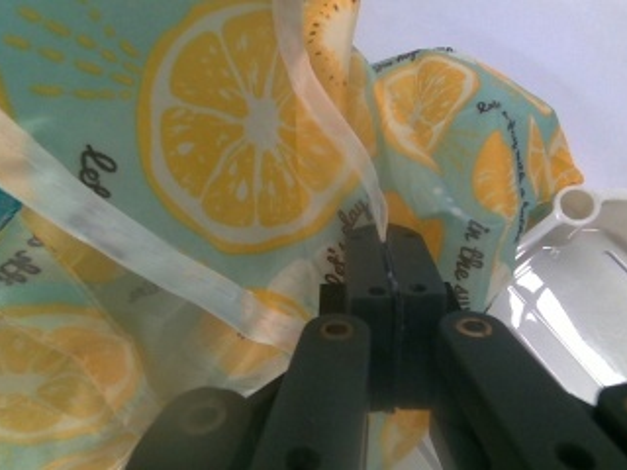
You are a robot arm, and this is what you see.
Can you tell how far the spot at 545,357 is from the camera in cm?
18.2
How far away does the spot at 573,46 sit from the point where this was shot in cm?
20.8
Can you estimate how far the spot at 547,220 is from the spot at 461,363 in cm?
12.4
